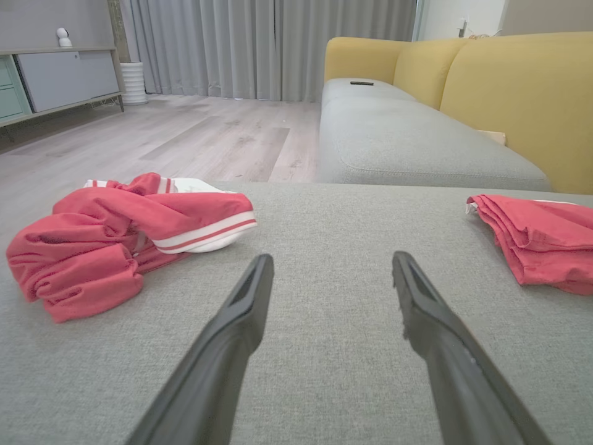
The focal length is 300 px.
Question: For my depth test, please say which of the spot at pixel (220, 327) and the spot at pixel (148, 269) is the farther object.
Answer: the spot at pixel (148, 269)

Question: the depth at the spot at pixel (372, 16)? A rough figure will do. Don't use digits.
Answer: three thousand two hundred seventy-one millimetres

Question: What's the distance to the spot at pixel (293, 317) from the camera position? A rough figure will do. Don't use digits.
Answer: two hundred forty-one millimetres

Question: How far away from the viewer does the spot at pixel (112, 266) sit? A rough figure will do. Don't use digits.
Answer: two hundred fifty-three millimetres

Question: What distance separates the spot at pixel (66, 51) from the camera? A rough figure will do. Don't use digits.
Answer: two thousand one hundred thirty-eight millimetres

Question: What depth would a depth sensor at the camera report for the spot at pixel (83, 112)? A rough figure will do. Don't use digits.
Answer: two thousand seven hundred ninety-three millimetres

